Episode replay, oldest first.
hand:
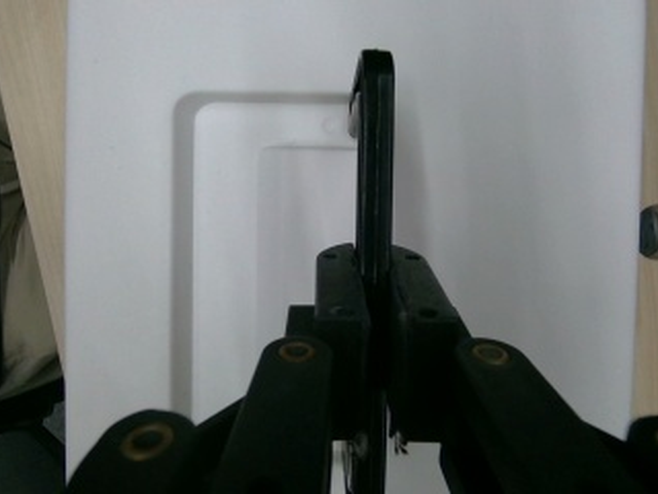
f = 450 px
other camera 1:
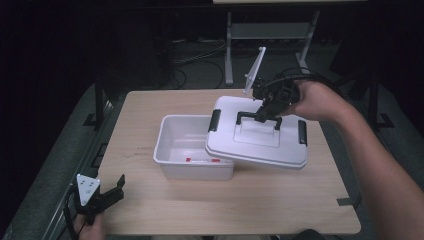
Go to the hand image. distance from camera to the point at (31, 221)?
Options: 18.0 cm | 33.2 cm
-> 33.2 cm
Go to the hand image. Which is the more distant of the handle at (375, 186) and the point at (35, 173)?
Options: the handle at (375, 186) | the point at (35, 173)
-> the point at (35, 173)
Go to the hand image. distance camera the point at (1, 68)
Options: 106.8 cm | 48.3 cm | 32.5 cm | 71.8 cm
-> 32.5 cm
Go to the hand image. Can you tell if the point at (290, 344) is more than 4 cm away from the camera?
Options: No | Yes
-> Yes
